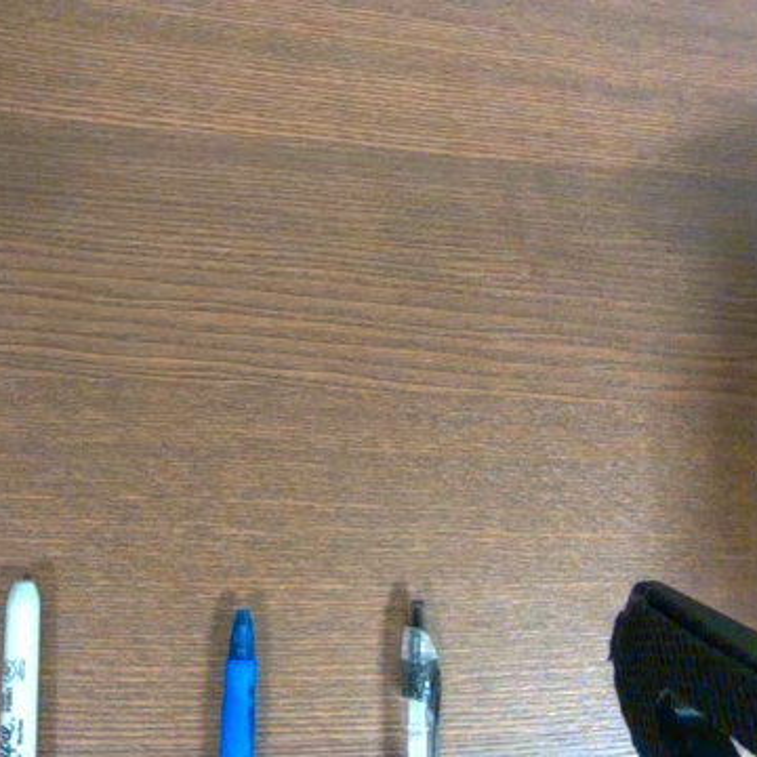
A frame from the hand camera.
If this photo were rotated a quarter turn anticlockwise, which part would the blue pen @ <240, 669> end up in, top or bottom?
bottom

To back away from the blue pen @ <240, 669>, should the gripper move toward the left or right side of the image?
right

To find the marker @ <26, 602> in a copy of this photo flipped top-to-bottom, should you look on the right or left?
left

